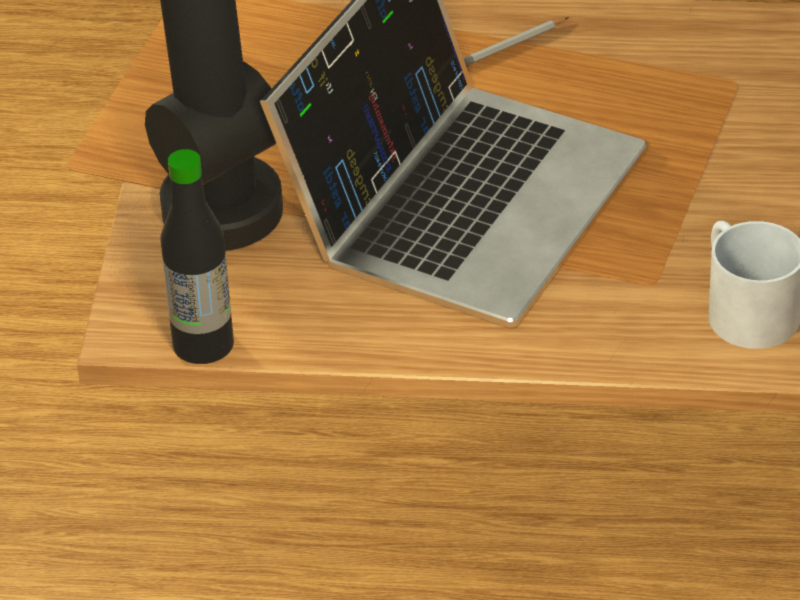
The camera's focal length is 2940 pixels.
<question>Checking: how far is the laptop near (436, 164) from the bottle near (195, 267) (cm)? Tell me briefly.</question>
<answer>Looks like 38 cm.</answer>
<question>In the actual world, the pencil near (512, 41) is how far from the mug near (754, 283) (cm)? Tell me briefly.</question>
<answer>roughly 54 cm</answer>
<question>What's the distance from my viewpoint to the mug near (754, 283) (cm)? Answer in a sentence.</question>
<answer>The camera is 277 cm from the mug near (754, 283).</answer>
